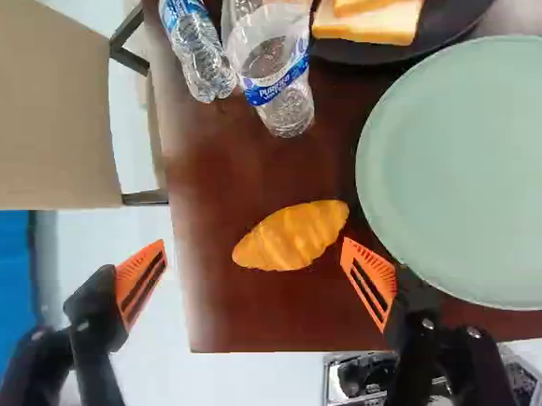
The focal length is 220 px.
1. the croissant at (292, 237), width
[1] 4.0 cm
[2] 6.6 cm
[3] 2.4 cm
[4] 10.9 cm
[2] 6.6 cm
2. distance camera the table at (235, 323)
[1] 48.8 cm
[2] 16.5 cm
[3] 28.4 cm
[3] 28.4 cm
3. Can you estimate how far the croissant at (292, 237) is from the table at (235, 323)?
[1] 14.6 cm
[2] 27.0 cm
[1] 14.6 cm
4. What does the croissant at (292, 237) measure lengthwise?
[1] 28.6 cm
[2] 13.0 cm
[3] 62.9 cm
[2] 13.0 cm
